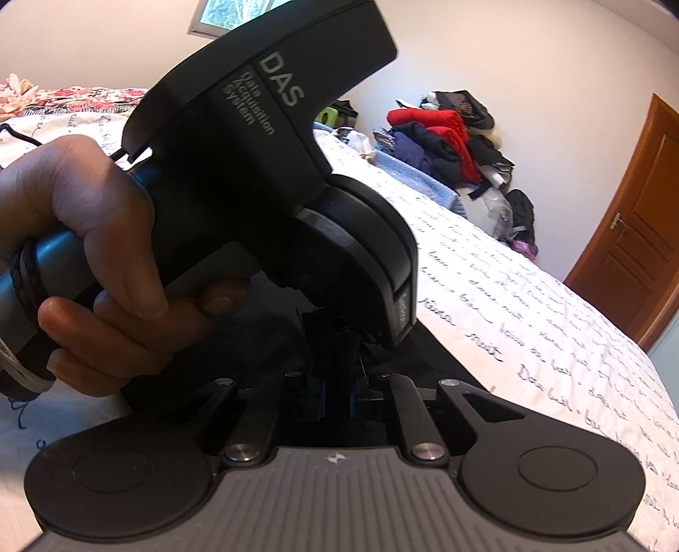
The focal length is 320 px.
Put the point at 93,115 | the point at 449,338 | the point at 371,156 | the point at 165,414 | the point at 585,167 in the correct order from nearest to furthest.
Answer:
the point at 165,414
the point at 449,338
the point at 93,115
the point at 371,156
the point at 585,167

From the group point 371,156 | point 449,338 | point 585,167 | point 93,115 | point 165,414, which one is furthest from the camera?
point 585,167

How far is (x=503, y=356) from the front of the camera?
286mm

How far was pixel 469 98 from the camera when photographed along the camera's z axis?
5.984 feet

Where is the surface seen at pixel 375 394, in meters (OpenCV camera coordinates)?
(0.011, 0.034, 0.093)

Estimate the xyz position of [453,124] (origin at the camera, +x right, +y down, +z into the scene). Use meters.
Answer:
(0.730, -1.018, 1.756)

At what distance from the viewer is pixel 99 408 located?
0.11 metres

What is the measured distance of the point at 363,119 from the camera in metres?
2.67

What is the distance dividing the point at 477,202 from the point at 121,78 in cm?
244.8

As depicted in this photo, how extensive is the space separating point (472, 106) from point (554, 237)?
1.15 m

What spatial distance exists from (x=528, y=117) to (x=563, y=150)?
0.37 meters

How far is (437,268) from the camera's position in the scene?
1.331 ft

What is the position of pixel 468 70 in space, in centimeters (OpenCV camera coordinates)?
(104.9, -172.6, 199.0)

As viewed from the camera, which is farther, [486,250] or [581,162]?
[581,162]

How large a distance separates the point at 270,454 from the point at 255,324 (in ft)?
0.48

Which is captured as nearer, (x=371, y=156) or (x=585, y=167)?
(x=371, y=156)

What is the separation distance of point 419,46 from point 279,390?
3012mm

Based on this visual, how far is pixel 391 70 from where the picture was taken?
2346 mm

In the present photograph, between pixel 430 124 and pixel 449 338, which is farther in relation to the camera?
pixel 430 124

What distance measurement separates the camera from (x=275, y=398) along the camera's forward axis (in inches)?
3.07

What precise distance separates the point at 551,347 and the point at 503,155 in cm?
227.3

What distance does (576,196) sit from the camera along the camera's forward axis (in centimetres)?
181.7

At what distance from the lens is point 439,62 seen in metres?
2.09
